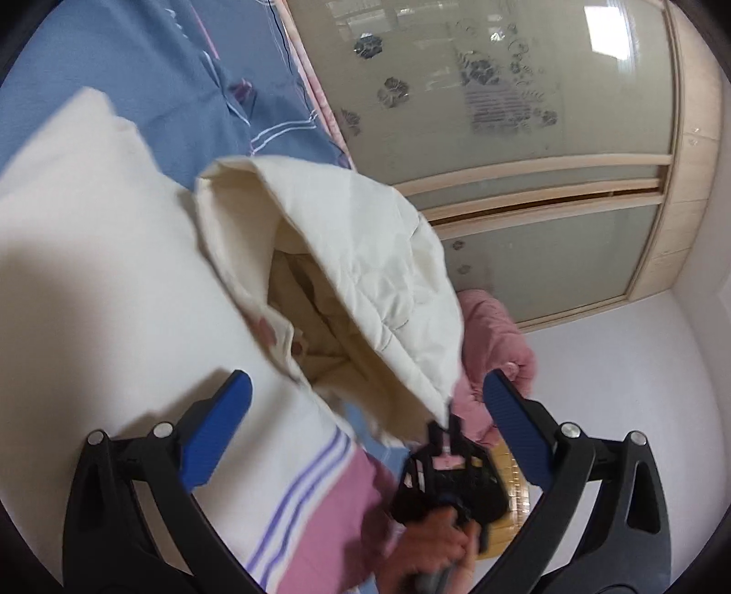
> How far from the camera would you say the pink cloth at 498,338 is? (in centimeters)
87.2 cm
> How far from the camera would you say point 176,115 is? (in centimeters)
14.0 cm
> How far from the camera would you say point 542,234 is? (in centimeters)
101.1 cm
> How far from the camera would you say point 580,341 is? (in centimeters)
131.5 cm
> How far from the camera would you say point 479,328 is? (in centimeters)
94.9 cm
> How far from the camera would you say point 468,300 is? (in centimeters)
110.0 cm
